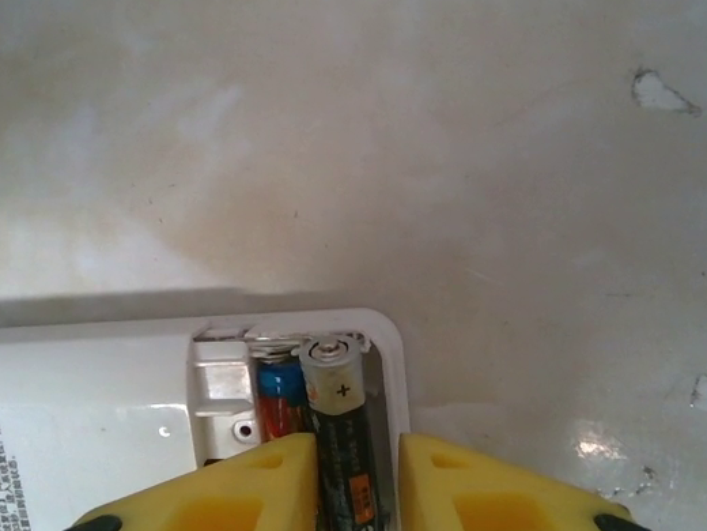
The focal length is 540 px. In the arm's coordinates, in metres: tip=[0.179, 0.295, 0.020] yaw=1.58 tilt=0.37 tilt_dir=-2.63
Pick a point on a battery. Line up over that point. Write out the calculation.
Battery: pixel (332, 361)
Going straight down, the gripper lands at: (358, 460)
Offset right in the picture ≈ -0.004 m
Offset up in the picture ≈ 0.019 m
Picture right, in the arm's axes = (cos(yaw), sin(yaw)) = (cos(1.58), sin(1.58)) = (-0.009, 1.000)
Picture up, in the arm's axes = (-sin(yaw), cos(yaw)) = (-1.000, -0.009)
Move = offset right × picture right + offset up × picture up = -0.004 × (-0.009, 1.000) + 0.019 × (-1.000, -0.009) = (-0.019, -0.004) m
Target = tip + move = (0.179, 0.295) + (-0.019, -0.004) = (0.160, 0.291) m
Length of the move = √((-0.019)² + (-0.004)²) = 0.019 m
Already lined up (within 0.02 m)? 0.019 < 0.02, so yes
